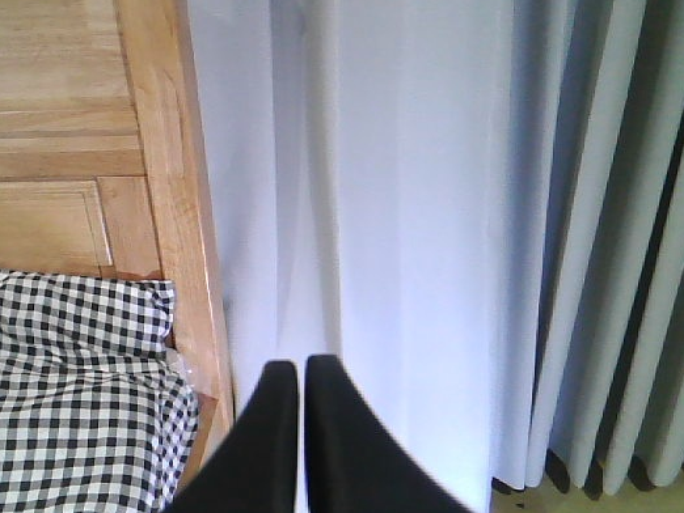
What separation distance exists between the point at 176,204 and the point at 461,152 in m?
0.376

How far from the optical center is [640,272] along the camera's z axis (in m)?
1.048

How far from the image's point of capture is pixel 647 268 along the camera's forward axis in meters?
1.064

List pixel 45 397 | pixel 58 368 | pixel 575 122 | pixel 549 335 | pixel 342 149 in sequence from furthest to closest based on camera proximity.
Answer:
pixel 549 335
pixel 575 122
pixel 342 149
pixel 58 368
pixel 45 397

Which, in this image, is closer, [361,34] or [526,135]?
[361,34]

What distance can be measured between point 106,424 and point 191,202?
27.3 centimetres

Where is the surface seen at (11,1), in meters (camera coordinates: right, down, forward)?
(-0.359, -0.277, 0.682)

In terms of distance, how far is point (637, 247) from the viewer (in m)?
1.026

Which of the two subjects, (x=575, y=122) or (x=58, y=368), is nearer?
(x=58, y=368)

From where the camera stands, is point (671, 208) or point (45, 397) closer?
point (45, 397)

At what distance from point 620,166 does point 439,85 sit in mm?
353

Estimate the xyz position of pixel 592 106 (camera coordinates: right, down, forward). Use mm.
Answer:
(344, -207, 924)

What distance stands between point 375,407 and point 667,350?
21.28 inches

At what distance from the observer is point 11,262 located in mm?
835

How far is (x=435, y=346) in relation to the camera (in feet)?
3.184

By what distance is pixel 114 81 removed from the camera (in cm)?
72.4

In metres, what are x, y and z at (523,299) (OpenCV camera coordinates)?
(0.287, 0.068, 1.065)

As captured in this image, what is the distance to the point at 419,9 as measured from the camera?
0.795 meters

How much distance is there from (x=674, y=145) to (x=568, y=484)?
689 mm

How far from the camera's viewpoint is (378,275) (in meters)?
0.915

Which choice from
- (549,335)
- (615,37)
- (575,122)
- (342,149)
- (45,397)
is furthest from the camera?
(549,335)

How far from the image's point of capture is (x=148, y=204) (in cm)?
79.4

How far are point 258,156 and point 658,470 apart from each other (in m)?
0.941
